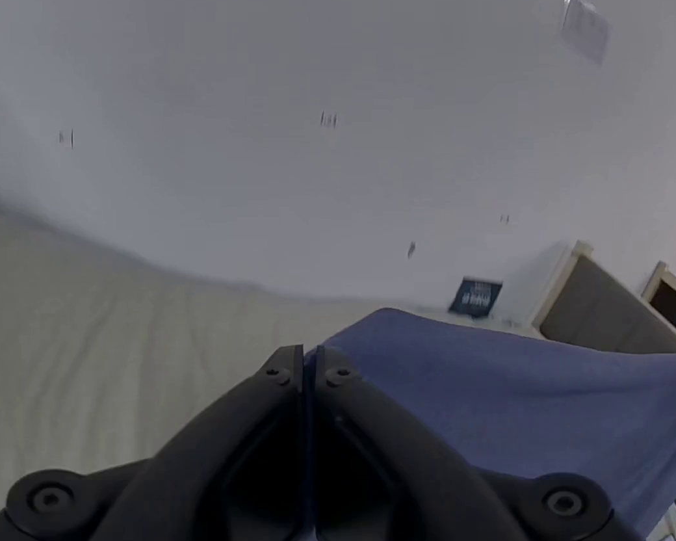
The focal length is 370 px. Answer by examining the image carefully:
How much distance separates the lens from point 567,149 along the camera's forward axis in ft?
3.162

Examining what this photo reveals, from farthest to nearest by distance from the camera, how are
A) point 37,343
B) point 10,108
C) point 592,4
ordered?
point 592,4, point 10,108, point 37,343

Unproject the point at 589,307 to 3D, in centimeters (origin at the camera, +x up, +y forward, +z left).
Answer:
(-15.5, 101.0, -79.1)

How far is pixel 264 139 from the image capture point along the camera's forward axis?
809 millimetres

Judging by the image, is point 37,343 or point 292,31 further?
point 292,31

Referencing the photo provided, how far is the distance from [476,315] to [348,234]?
58.0cm

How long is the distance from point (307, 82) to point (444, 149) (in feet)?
1.302

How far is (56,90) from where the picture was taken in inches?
25.37

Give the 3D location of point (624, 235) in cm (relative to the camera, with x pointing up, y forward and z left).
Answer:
(7.2, 120.8, -115.7)

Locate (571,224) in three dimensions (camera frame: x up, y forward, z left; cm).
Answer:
(12.1, 111.5, -80.7)

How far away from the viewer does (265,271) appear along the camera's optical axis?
39.22 inches

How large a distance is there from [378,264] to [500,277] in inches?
17.61

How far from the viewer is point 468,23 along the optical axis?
72.8cm

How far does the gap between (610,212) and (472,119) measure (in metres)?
0.743

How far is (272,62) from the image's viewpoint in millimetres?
715

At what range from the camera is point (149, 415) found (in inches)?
21.49

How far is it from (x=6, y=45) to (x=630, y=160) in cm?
199.2

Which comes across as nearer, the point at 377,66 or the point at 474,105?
the point at 377,66

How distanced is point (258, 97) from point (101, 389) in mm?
687

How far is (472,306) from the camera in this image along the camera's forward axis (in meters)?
1.212

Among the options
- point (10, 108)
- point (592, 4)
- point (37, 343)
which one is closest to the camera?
point (37, 343)

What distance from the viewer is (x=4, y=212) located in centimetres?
76.2

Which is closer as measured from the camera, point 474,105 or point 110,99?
point 110,99
